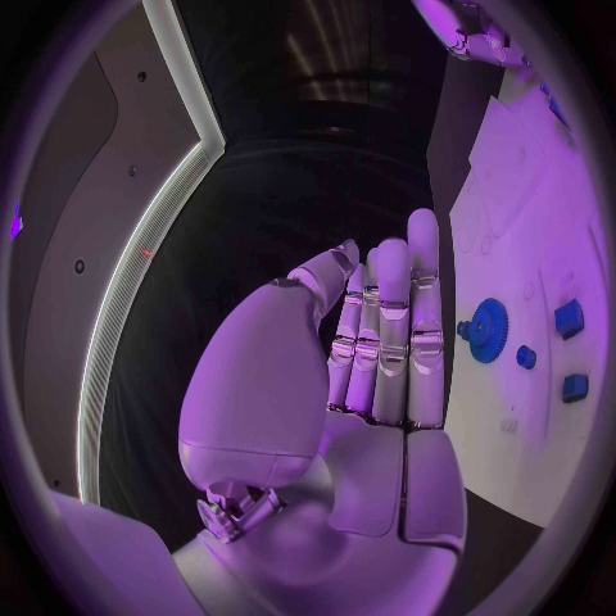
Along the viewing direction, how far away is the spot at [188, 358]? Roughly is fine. 69 cm.
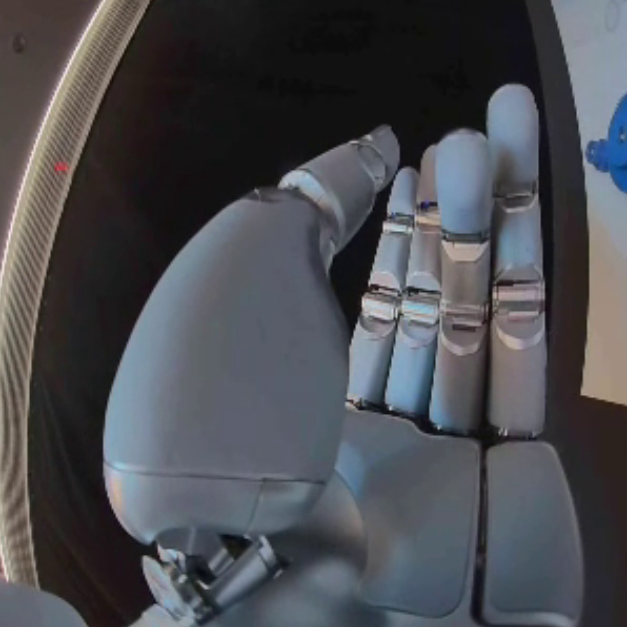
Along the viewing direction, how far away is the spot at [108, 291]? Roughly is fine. 85 cm.
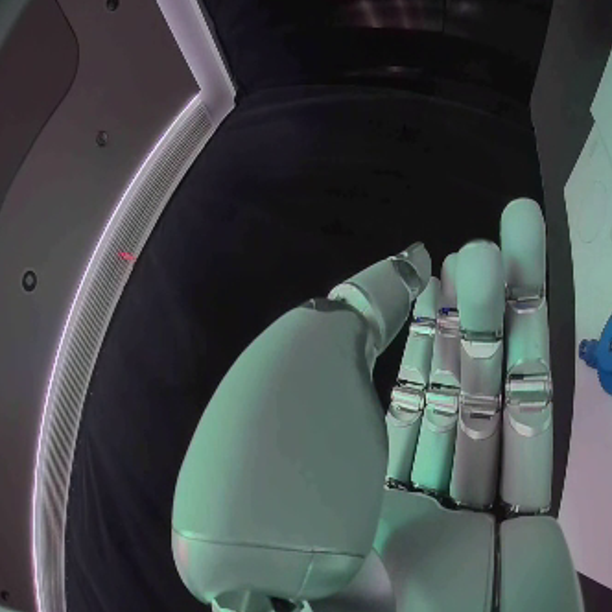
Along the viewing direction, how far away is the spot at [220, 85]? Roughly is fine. 146 cm.
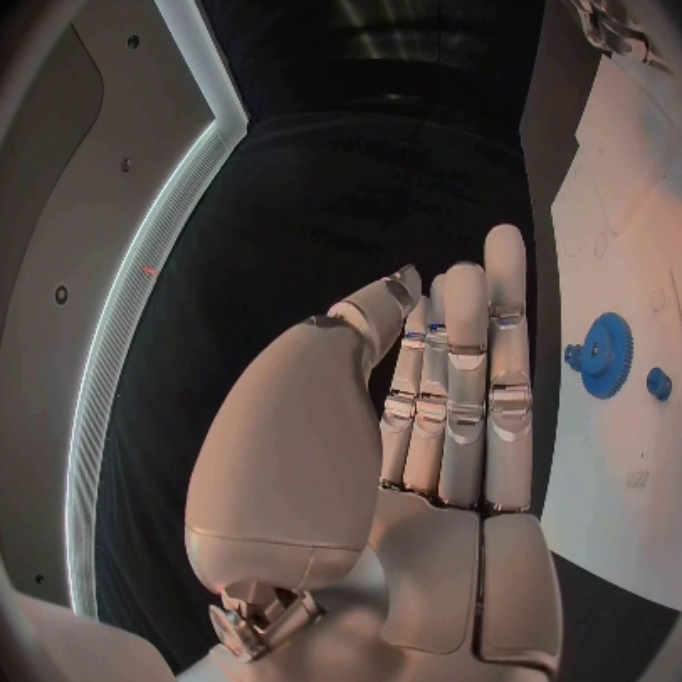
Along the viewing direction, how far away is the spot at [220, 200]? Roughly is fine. 113 cm.
